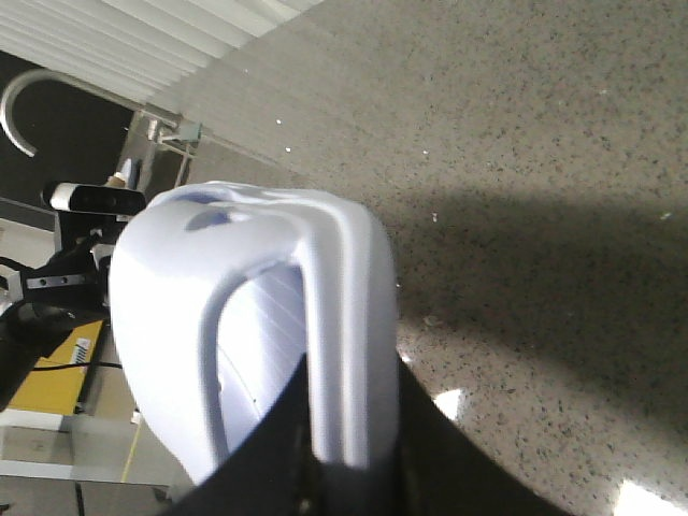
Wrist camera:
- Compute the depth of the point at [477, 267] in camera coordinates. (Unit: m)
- approximately 0.376 meters
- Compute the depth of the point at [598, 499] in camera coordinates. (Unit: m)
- approximately 0.263 meters
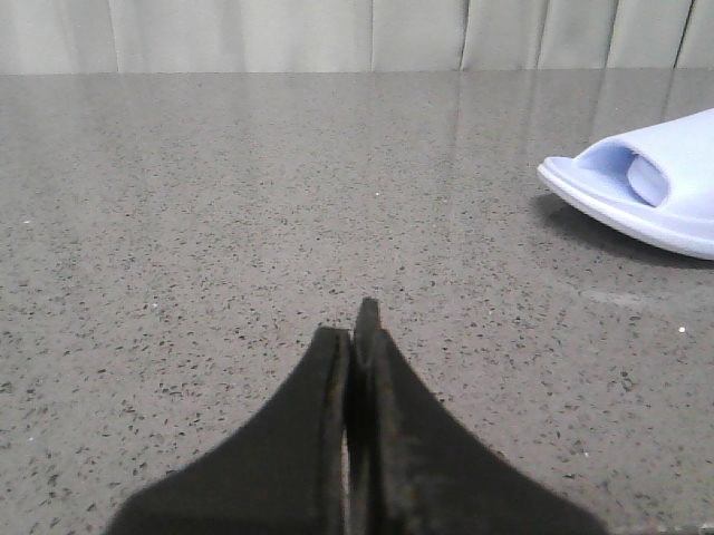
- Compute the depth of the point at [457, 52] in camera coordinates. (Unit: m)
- approximately 0.702 meters
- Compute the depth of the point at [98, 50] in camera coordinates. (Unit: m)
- approximately 0.676 meters
